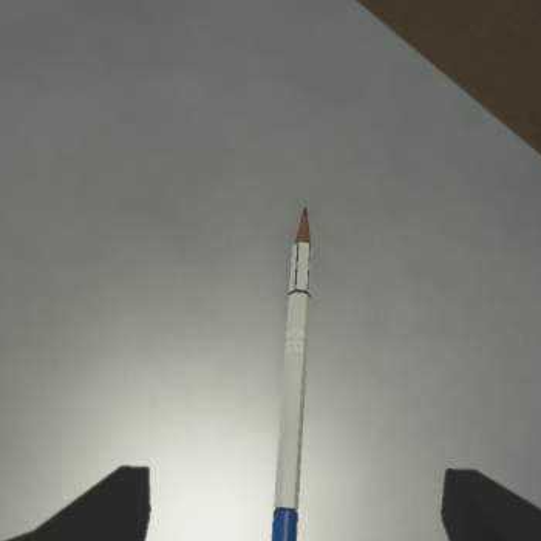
the spot at pixel (394, 51) horizontal side vs hand ... right
the pencil fingertip range (m) ... 0.068
camera depth of the spot at pixel (394, 51) (m) ... 0.288
